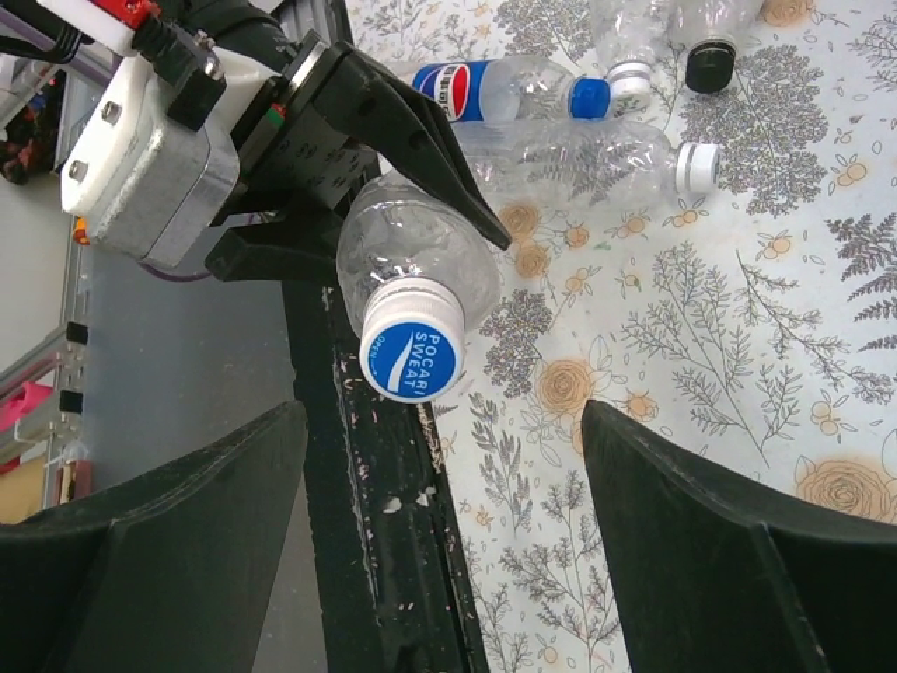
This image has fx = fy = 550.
1. With view-space z negative in front of the camera, would the blue-labelled bottle at (512,87) or the white ribbed cap at (412,332) have a z of greater magnitude? Answer the blue-labelled bottle at (512,87) or the white ribbed cap at (412,332).
the blue-labelled bottle
2. With x counting up from the image's left edge, would assigning the dark cap at (711,59)'s x to the white ribbed cap at (412,332) by mistake give an x that is too small or too large?
too large
3. If the dark cap at (711,59) tows the blue-labelled bottle at (512,87) behind it, which way is the pair heading in the image, right or left?
right
4. Is the claim 'the white ribbed cap at (412,332) is nearer the camera than the blue-labelled bottle at (512,87)' false?
no
5. Would a gripper moving from the white ribbed cap at (412,332) to the blue cap at (590,98) need to go rightward in the frame?
yes
